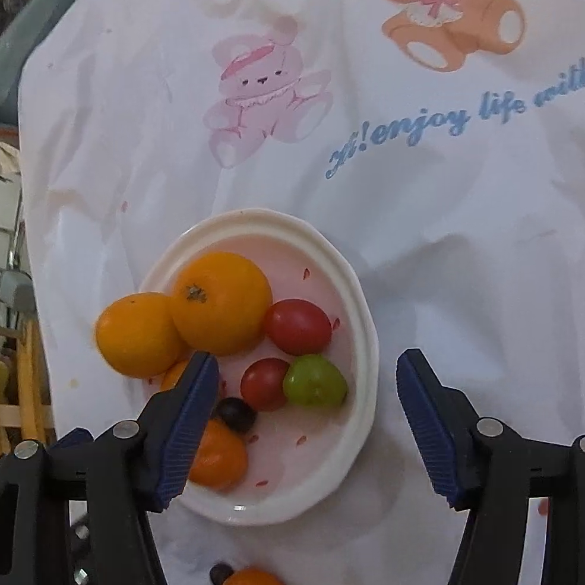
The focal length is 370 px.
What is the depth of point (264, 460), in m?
0.20
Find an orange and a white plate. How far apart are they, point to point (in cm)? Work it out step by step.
Orange: at (221, 291), depth: about 19.5 cm
White plate: at (303, 452), depth: about 18.9 cm
Gap across the image: about 10.3 cm
Depth gap = 19.5 - 18.9 = 0.6 cm
Straight-line distance = sqrt(gap across the image^2 + depth gap^2) = sqrt(10.3^2 + 0.6^2) = 10.3 cm
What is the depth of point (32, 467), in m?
0.06
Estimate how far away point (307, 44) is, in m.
0.25
